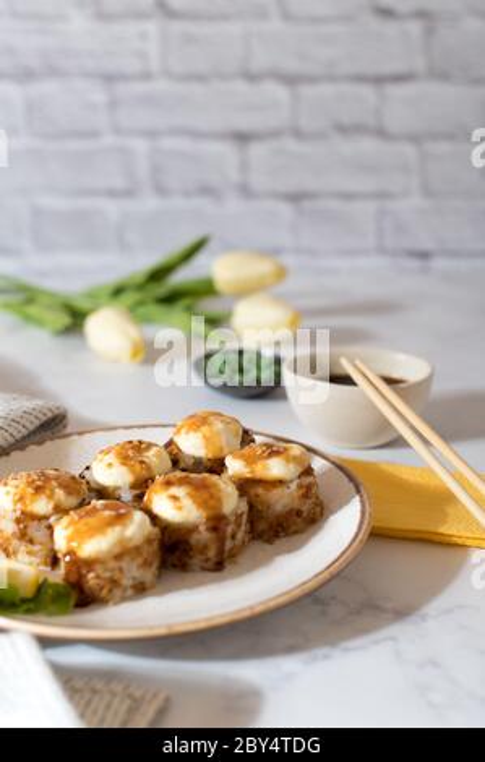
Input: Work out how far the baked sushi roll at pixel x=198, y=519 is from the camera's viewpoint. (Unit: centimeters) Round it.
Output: 89
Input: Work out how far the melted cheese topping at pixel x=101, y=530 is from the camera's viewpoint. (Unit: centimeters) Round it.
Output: 86
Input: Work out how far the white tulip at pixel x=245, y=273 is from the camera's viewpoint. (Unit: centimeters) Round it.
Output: 149
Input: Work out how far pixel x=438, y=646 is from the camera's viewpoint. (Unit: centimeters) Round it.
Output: 86
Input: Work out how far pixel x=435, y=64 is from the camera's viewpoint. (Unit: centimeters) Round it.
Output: 175
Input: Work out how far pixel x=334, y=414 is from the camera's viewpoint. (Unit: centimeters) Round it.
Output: 110
